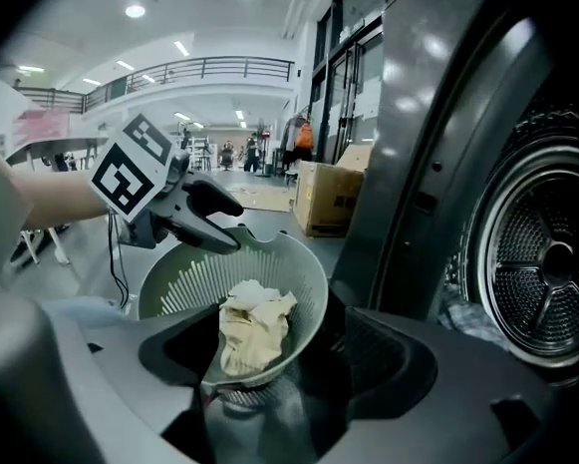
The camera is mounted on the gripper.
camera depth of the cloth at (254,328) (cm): 33.7
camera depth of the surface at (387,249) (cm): 13.7
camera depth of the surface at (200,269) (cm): 37.1
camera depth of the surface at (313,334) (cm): 17.1
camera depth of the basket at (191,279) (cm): 34.3
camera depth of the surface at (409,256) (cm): 11.6
